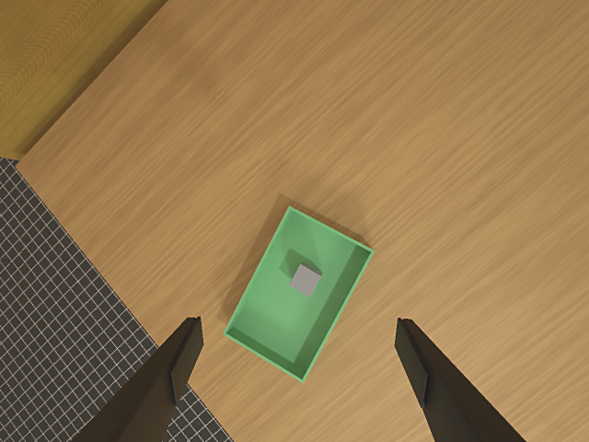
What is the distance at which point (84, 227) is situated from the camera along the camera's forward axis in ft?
1.62

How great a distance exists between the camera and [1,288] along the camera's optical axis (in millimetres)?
1370

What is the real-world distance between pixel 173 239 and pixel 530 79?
1.822 feet

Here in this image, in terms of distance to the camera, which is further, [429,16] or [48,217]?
[48,217]

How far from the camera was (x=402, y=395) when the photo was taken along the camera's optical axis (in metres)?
0.42

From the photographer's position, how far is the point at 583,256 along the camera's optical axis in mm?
391

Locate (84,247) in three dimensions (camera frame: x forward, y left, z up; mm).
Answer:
(494, 345, -43)

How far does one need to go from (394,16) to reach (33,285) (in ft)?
5.58

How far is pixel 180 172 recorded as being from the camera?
0.47 m

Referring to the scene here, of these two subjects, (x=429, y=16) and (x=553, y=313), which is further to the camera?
(x=429, y=16)

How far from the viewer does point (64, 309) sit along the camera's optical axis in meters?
1.32

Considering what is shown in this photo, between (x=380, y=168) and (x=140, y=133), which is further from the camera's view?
(x=140, y=133)

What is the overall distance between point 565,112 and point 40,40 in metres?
0.73

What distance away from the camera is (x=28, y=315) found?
1348 mm

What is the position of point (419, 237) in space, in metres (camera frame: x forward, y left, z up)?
(0.420, -0.174, -0.022)

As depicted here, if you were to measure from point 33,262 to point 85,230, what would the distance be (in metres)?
1.20

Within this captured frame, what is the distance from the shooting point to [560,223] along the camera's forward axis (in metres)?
0.40
